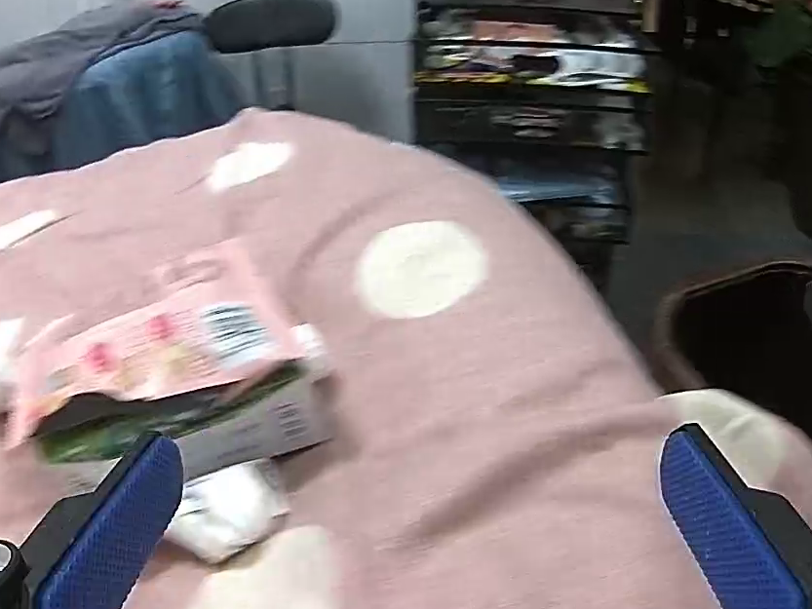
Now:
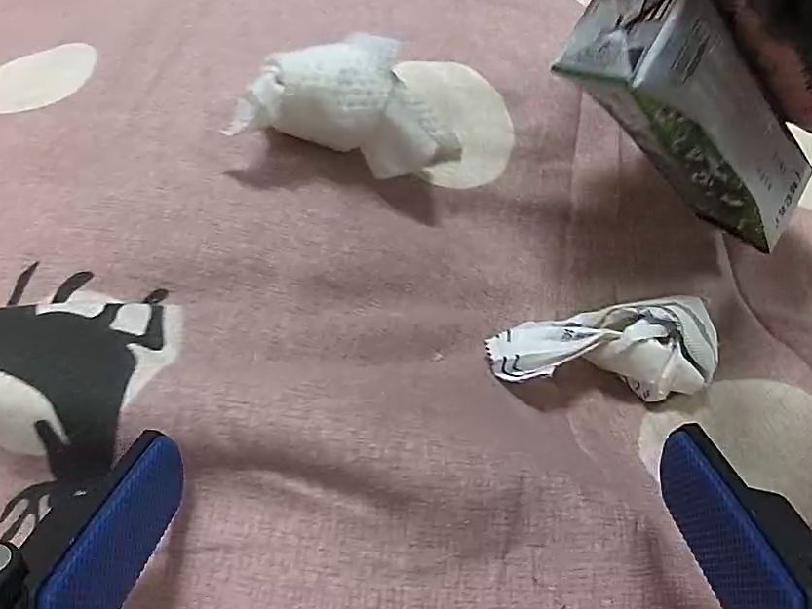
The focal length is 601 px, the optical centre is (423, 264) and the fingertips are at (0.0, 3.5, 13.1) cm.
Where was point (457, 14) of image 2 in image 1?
[100, 258]
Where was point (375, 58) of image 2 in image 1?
out of view
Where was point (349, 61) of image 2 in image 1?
out of view
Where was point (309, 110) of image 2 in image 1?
out of view
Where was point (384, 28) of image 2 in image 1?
[40, 297]
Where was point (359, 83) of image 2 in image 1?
out of view
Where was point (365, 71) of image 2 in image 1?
out of view
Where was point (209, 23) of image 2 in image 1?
out of view
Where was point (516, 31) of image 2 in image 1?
[145, 255]
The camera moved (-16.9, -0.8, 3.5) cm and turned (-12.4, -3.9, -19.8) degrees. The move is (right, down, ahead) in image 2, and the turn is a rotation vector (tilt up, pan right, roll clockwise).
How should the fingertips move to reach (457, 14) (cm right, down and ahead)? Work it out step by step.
Match in image 1: (100, 258)
Lens distortion: too large to triangulate
Depth ≈ 29.6 cm
Right of the camera ≈ 1.8 cm
Down from the camera ≈ -13.2 cm
Offset = (right, down, depth) - fingertips = (1.8, -13.2, 29.6) - (0.0, 3.5, 13.1) = (1.8, -16.7, 16.5) cm
Between the fingers? no
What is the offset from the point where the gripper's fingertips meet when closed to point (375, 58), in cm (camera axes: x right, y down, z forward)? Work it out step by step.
Match in image 1: out of view, so can't triangulate
Depth ≈ 21.3 cm
Right of the camera ≈ -1.8 cm
Down from the camera ≈ -7.6 cm
Offset = (right, down, depth) - fingertips = (-1.8, -7.6, 21.3) - (0.0, 3.5, 13.1) = (-1.8, -11.1, 8.2) cm
Between the fingers? no
